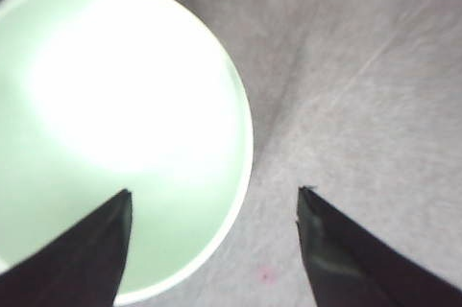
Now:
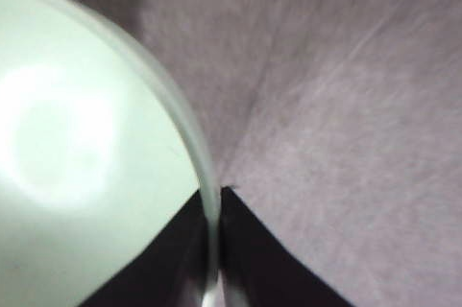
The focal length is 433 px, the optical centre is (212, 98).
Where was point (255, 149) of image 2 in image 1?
[281, 154]
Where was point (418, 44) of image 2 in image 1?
[417, 63]
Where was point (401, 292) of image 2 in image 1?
hidden
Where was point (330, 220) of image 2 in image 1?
hidden
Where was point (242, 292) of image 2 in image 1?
on the gripper
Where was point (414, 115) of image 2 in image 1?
[419, 124]
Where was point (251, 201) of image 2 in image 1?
[277, 204]
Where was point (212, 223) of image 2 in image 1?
on the gripper
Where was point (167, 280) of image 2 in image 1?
on the gripper
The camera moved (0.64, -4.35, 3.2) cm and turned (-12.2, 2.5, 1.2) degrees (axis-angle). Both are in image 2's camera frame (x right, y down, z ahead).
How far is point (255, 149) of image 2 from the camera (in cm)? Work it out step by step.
In image 1: (281, 154)
Lens distortion: small
With the camera's turn undone = (281, 154) rotated by (12.2, -2.5, -1.2) degrees = (262, 60)
Disparity in y = 60 - 149 = -89 px
Pixels from centre = 60 - 98 = -38 px
Depth = (focal length · move down - pixels from centre · move ahead) / disparity = (433 · (-4.35) - (-38) · 3.2) / (-89) = (-1883.55 - (-121.6)) / (-89) = -1761.95 / (-89) = 19.8 cm
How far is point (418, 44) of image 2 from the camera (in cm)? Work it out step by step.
In image 1: (417, 63)
Lens distortion: small
With the camera's turn undone = (417, 63) rotated by (12.2, -2.5, -1.2) degrees = (400, -36)
Disparity in y = -36 - 44 = -80 px
Pixels from centre = -36 - 98 = -134 px
Depth = (focal length · move down - pixels from centre · move ahead) / disparity = (433 · (-4.35) - (-134) · 3.2) / (-80) = (-1883.55 - (-428.8)) / (-80) = -1454.75 / (-80) = 18.2 cm
